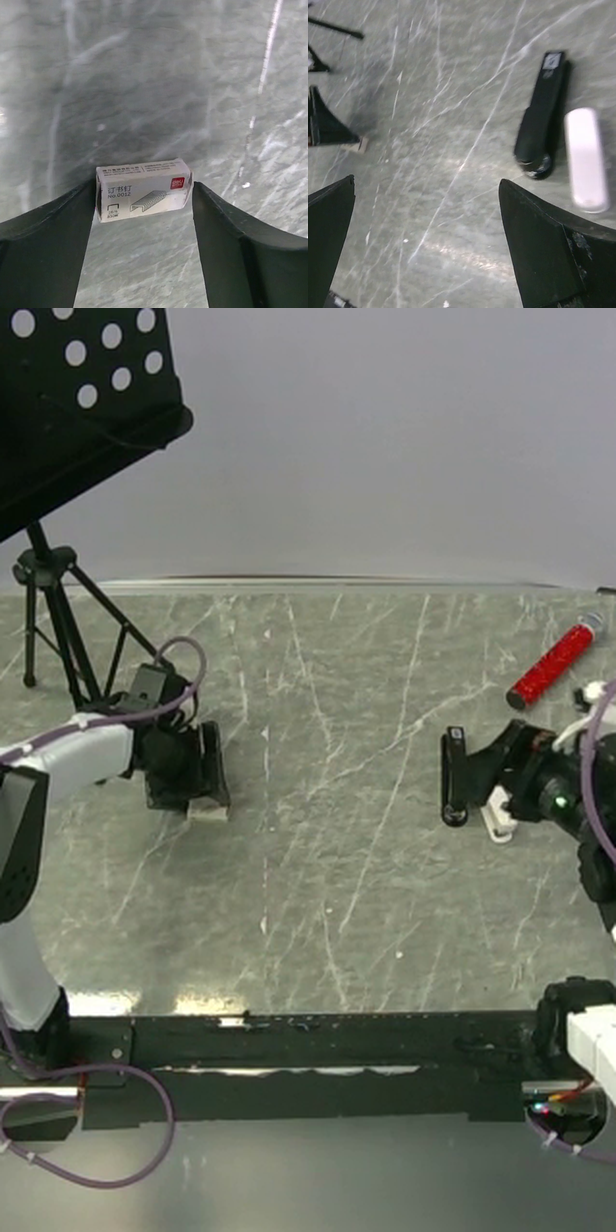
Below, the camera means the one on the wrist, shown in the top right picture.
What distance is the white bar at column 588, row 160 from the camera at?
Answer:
The white bar at column 588, row 160 sits about 0.24 metres away.
